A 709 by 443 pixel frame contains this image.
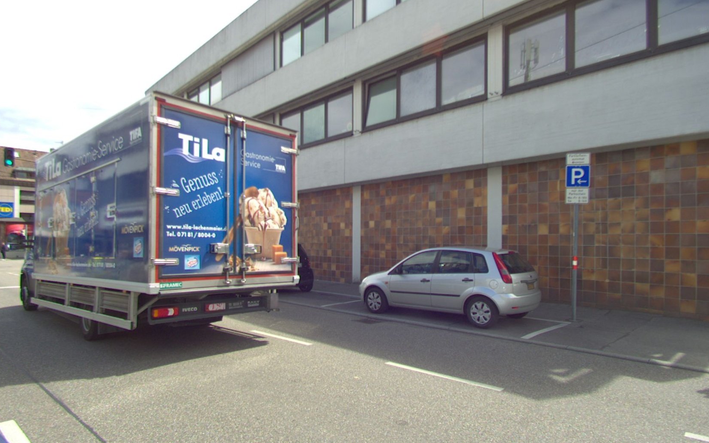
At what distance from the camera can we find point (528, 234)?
10705mm

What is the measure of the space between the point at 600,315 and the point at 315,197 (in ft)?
21.9

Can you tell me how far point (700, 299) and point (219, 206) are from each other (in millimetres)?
8937

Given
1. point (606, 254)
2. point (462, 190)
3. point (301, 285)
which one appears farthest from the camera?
point (462, 190)

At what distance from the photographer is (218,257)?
4.57 meters

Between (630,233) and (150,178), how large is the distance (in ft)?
30.2

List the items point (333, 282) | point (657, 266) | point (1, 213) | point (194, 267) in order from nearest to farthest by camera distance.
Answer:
point (194, 267) → point (333, 282) → point (657, 266) → point (1, 213)

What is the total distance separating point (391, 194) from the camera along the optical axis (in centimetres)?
1399

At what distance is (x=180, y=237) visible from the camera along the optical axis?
14.4 ft

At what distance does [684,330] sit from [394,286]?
509 centimetres

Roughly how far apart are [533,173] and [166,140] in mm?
8811

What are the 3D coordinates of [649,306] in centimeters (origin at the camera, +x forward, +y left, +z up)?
(888, -597, -167)

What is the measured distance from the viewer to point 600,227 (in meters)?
9.56

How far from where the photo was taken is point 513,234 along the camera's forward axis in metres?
11.0

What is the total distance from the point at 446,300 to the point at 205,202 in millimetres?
5242

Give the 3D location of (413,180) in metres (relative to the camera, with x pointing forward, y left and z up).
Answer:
(13.35, -1.81, 1.22)

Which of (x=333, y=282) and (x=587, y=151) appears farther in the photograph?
(x=587, y=151)

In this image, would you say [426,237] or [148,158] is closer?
[148,158]

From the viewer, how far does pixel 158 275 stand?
472 centimetres

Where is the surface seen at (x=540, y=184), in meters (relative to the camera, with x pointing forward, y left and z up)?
(10.60, -4.49, 0.87)

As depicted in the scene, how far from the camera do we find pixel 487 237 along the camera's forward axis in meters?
11.5

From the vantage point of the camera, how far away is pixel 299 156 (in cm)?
568

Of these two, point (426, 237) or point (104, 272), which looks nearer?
point (104, 272)
